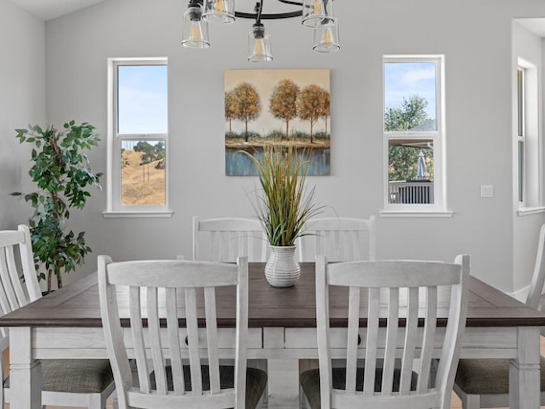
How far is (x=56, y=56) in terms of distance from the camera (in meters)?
4.03

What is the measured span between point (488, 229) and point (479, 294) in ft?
8.22

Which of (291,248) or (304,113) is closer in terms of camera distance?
(291,248)

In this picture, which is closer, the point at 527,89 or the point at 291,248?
the point at 291,248

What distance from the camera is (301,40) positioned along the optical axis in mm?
3944

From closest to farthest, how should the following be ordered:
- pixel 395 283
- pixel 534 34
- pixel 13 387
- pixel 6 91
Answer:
pixel 395 283 → pixel 13 387 → pixel 6 91 → pixel 534 34

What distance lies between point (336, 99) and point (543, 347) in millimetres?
2395

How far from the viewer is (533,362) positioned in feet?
4.56

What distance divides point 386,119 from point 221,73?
1.47 meters

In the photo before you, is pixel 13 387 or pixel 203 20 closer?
pixel 13 387

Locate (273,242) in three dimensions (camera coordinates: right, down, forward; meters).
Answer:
(0.00, 0.15, 1.81)

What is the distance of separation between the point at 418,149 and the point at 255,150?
143 cm

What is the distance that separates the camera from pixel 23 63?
3747 millimetres

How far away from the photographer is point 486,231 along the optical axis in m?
3.96

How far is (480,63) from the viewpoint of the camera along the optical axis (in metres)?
3.92

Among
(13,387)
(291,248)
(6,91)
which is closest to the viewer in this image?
(13,387)

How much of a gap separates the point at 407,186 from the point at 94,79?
2.83 m

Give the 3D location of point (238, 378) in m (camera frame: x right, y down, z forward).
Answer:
(-0.10, 0.48, 1.31)

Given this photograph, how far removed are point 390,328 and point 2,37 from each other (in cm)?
358

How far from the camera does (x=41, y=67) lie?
3.98m

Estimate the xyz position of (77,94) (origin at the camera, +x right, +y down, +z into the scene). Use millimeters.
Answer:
(-1655, -933, 4033)

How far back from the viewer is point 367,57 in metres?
3.95

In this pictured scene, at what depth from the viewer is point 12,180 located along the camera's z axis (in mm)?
3632
